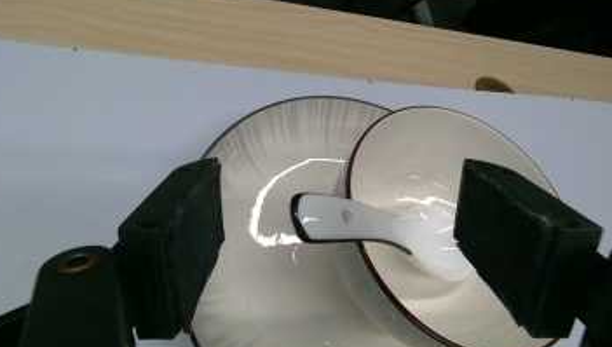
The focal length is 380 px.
I want the depth gap: how far behind the white spoon near [374, 231] is the white bowl near [440, 309]? ~6.4 centimetres
how far apart the plate near [295, 323] and the white spoon near [374, 231] ~7.6 centimetres
Quick one: depth of the surface at [229, 105]? ~24.6 centimetres
